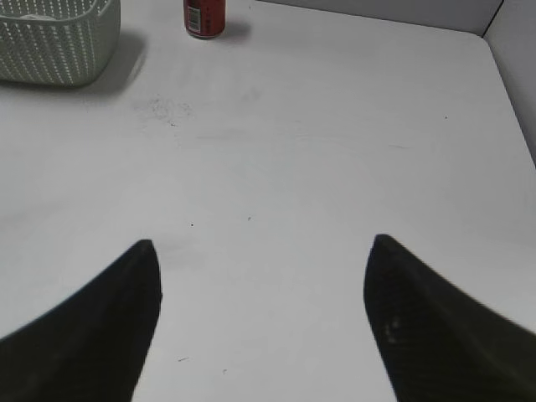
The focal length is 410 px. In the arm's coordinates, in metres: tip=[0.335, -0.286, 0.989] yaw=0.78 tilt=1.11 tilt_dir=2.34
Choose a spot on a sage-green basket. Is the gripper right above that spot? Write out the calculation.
Sage-green basket: at (59, 50)
Where the gripper would land: below the image
Error right in the image ≈ -0.197 m
Error up in the image ≈ 0.316 m
Image right, in the arm's axes = (cos(yaw), sin(yaw)) = (cos(0.78), sin(0.78)) = (0.711, 0.703)
Image up, in the arm's axes = (-sin(yaw), cos(yaw)) = (-0.703, 0.711)
Move = error right × image right + error up × image up = -0.197 × (0.711, 0.703) + 0.316 × (-0.703, 0.711) = (-0.362, 0.086) m
Goal = tip + move = (0.335, -0.286) + (-0.362, 0.086) = (-0.027, -0.200) m
Length of the move = √((-0.362)² + 0.086²) = 0.372 m
Lined up (within 0.02 m)? 0.372 ≥ 0.02, so no
